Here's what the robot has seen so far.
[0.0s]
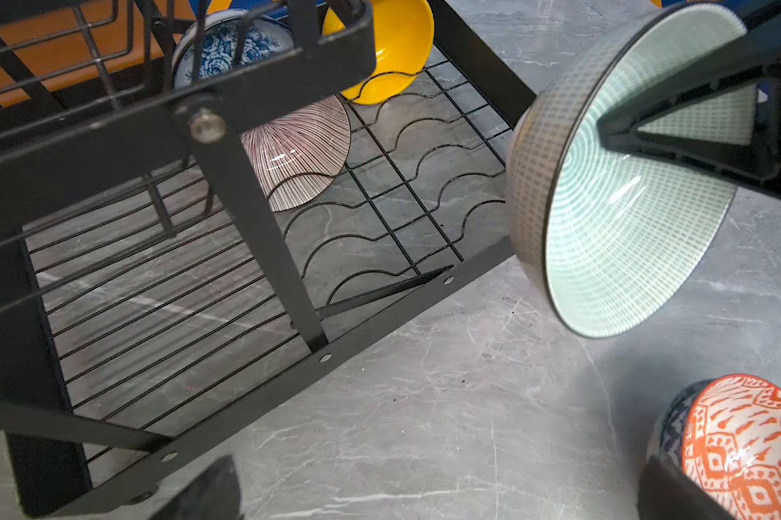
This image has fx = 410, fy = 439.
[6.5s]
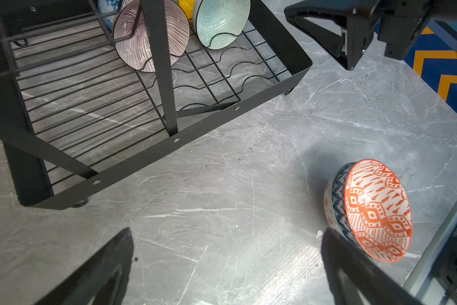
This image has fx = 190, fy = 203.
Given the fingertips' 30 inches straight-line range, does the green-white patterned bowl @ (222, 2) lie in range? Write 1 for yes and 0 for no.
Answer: 1
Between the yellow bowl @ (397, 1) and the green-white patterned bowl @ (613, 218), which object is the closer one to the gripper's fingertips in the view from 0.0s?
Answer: The green-white patterned bowl.
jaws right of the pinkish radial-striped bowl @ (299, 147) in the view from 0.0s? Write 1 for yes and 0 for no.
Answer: 1
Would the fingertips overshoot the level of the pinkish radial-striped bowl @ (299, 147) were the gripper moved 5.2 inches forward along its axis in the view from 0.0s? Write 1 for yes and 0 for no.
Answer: 0
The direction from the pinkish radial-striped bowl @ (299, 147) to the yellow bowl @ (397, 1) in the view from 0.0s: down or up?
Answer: Up.
